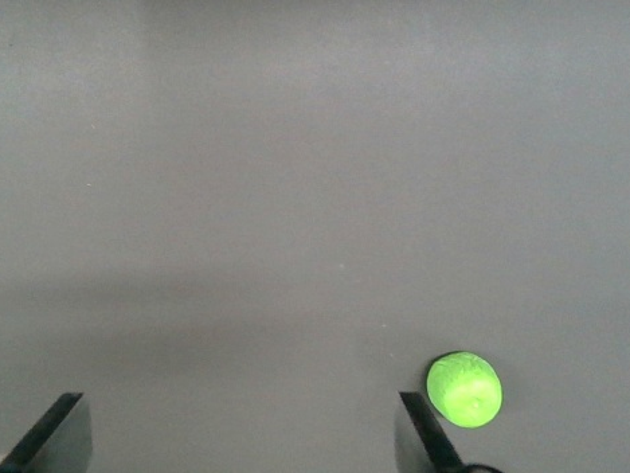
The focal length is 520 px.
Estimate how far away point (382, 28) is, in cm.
53.5
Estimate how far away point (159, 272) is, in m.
0.585
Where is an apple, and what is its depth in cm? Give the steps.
Pixel: (465, 389)
Edges: (427, 389), (501, 389)
Span in pixels = 501 - 427 = 74 px
True span ~ 7.5 cm
Distance = focal length * true span / span in pixels = 520 * 7.5 / 74 = 52.7 cm
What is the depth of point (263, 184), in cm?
56.5
